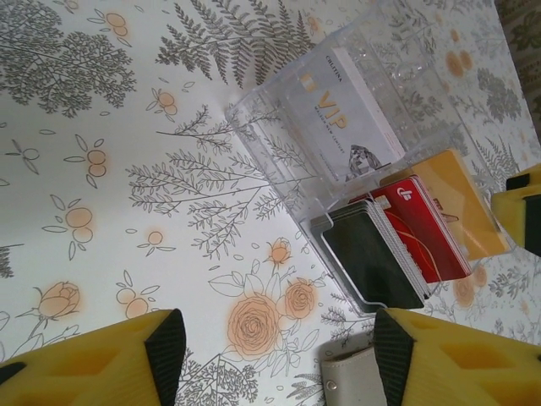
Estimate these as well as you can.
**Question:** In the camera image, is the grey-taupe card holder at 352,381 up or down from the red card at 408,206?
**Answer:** down

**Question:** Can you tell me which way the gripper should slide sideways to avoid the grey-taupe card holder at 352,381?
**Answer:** left

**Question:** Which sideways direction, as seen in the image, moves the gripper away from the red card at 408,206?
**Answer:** left

